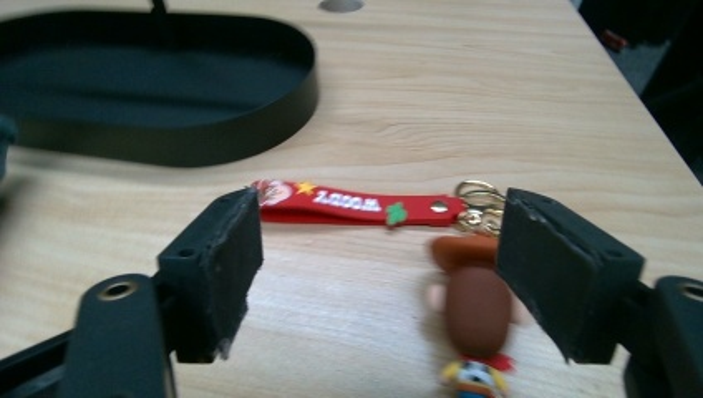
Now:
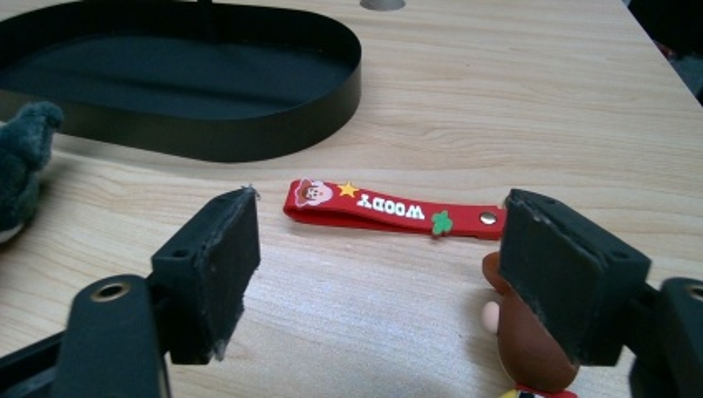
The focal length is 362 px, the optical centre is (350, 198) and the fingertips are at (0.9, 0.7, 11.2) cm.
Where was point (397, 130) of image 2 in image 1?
[354, 128]
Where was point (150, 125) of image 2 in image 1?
[109, 135]
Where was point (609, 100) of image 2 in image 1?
[553, 90]
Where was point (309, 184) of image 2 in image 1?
[268, 184]
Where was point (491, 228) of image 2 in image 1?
[442, 215]
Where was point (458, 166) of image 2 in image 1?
[412, 160]
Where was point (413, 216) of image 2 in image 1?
[369, 209]
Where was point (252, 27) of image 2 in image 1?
[210, 34]
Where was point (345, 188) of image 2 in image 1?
[303, 186]
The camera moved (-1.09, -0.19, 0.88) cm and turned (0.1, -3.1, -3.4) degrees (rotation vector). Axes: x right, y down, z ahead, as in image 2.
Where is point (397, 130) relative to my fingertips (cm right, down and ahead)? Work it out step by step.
Same point in image 1: (354, 128)
Lens distortion: small
Without the rotation = (354, 128) rotated by (-0.1, 3.1, 3.4) degrees = (378, 129)
Disparity in x = 378 − 397 = -19 px
Pixels from centre = 378 − 350 = 28 px
Depth = (focal length × move right − pixels from centre × move ahead) / disparity = (362 × (-1.09) − 28 × 0.88) / (-19) = (-394.58 − 24.64) / (-19) = -419.22 / (-19) = 22.1 cm
Right of the camera = (x − centre x) × depth / focal length = (397 − 350) × 22.1 / 362 = 2.9 cm
Down from the camera = (y − centre y) × depth / focal length = (130 − 198) × 22.1 / 362 = -4.2 cm
Offset = (right, down, depth) − fingertips = (2.9, -4.2, 22.1) − (0.9, 0.7, 11.2) = (2.0, -4.9, 10.9) cm
Is that point where the fingertips would close? no
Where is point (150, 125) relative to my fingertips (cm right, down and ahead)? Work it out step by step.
Same point in image 1: (109, 135)
Lens distortion: small
Without the rotation = (109, 135) rotated by (-0.1, 3.1, 3.4) degrees = (140, 125)
Disparity in x = 140 − 150 = -10 px
Pixels from centre = 140 − 350 = -210 px
Depth = (focal length × move right − pixels from centre × move ahead) / disparity = (362 × (-1.09) − (-210) × 0.88) / (-10) = (-394.58 − (-184.8)) / (-10) = -209.78 / (-10) = 21.0 cm
Right of the camera ≈ -11.8 cm
Down from the camera ≈ -4.3 cm
Offset = (right, down, depth) − fingertips = (-11.8, -4.3, 21.0) − (0.9, 0.7, 11.2) = (-12.7, -5.0, 9.8) cm
Is that point where the fingertips would close? no
